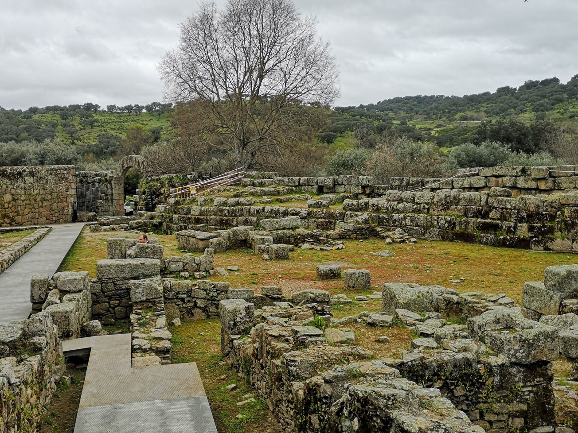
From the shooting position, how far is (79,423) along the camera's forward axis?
16.3 ft

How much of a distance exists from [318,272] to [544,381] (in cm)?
653

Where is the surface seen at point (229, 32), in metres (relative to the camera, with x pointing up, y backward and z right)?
(11.12, -30.14, -3.62)

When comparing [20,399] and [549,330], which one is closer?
[20,399]

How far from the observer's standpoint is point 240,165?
31009 mm

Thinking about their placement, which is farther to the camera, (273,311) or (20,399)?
(273,311)

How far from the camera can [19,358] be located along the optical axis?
5.37 metres

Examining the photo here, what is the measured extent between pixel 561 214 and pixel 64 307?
12.7 meters

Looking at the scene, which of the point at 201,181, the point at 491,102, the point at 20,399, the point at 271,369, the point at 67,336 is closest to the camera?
the point at 20,399

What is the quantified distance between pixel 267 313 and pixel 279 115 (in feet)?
79.5

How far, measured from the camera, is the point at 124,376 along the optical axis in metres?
6.11

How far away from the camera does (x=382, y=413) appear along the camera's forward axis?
12.3 ft

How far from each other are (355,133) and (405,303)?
45147 millimetres

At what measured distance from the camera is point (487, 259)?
1365cm

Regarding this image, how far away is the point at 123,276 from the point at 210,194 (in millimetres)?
14656

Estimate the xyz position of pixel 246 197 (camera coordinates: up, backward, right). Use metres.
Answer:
(0.84, -22.17, -1.91)

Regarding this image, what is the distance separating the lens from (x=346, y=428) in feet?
13.5

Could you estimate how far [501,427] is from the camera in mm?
5403

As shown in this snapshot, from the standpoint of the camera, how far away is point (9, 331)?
18.6 ft

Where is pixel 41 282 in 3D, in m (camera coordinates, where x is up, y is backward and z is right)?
(-1.23, -9.08, -4.65)

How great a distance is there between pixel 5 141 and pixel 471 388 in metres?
64.8

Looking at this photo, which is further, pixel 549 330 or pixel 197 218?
pixel 197 218

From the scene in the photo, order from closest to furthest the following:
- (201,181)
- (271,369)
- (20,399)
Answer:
(20,399) → (271,369) → (201,181)
